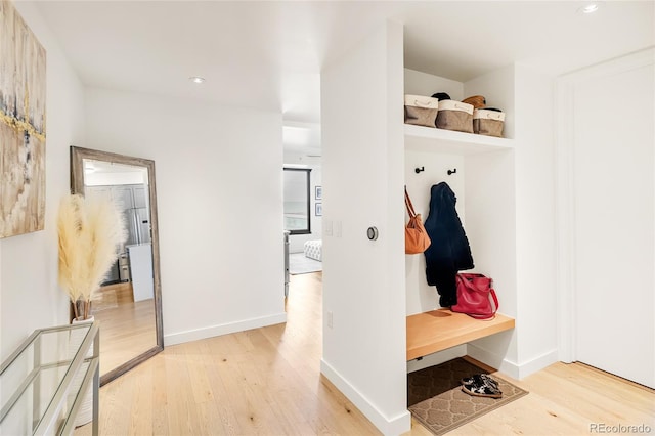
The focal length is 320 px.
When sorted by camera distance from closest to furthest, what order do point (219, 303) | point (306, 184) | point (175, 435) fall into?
point (175, 435)
point (219, 303)
point (306, 184)

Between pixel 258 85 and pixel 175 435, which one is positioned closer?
pixel 175 435

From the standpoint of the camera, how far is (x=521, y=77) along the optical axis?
243cm

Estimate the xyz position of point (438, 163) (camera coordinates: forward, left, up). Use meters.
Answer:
(2.60, -0.90, 0.44)

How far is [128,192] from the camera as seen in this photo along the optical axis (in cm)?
267

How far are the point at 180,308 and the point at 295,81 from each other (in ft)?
7.73

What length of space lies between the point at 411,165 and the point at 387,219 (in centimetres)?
81

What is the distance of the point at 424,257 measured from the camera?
2547mm

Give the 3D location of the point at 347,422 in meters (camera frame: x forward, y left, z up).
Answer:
(1.95, -0.12, -1.23)

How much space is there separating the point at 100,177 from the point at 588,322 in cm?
395

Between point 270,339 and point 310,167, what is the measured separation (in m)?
5.78

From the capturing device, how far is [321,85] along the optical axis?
2480 millimetres

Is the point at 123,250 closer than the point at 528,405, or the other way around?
the point at 528,405

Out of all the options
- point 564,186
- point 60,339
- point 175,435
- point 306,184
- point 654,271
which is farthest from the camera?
point 306,184

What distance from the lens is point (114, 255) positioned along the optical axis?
207 cm

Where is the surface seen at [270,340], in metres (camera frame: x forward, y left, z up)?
(3.18, 0.56, -1.21)

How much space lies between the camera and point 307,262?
23.6 feet

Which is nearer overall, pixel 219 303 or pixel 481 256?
pixel 481 256

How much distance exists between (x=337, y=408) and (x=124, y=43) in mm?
2675

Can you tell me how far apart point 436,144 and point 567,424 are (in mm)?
1882

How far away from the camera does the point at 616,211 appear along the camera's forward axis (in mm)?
2385

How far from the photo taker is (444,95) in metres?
2.27

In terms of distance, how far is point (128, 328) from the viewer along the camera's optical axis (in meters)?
2.67
